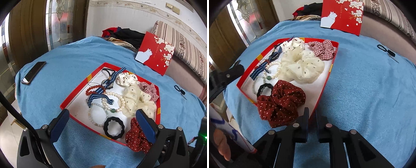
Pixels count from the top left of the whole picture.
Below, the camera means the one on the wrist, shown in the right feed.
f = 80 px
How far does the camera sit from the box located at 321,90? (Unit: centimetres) 15.3 cm
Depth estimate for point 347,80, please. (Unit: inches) 6.6 in
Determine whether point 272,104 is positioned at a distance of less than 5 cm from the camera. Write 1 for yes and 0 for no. 0
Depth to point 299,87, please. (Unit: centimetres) 16.6 cm
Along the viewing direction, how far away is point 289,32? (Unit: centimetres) 35.9 cm
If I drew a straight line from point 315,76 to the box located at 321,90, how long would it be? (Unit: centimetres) 3.1 cm
